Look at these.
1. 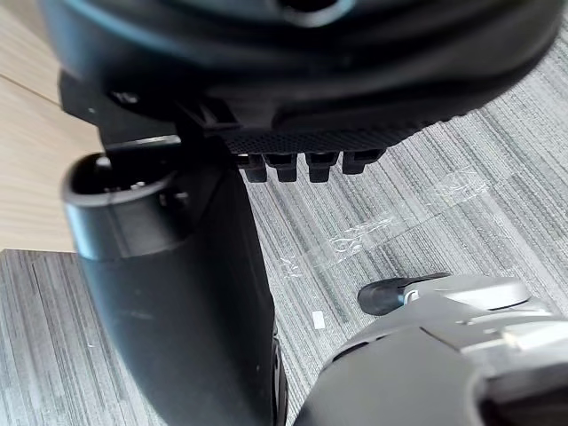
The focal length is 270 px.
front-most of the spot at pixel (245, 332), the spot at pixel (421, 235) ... spot at pixel (245, 332)
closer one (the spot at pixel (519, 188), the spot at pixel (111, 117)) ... spot at pixel (111, 117)
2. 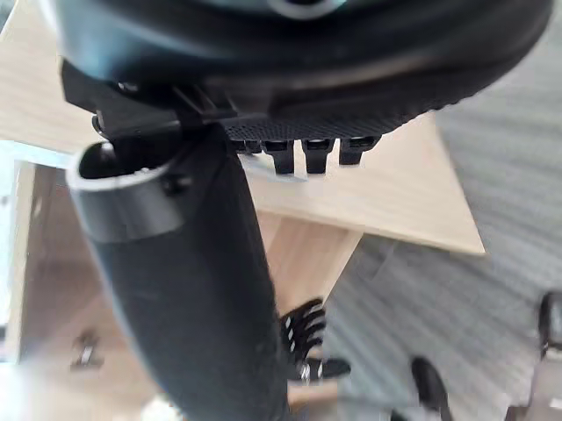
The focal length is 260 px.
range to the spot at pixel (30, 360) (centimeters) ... 51.7
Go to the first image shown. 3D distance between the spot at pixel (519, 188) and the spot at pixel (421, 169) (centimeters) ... 19.1
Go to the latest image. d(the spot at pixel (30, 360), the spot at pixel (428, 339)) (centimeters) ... 91.1
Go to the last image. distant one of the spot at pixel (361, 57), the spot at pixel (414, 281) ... spot at pixel (414, 281)
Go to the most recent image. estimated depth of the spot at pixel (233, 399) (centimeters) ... 6.6
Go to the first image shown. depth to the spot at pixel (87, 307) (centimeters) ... 81.0
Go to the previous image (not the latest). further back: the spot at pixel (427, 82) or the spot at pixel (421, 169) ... spot at pixel (421, 169)
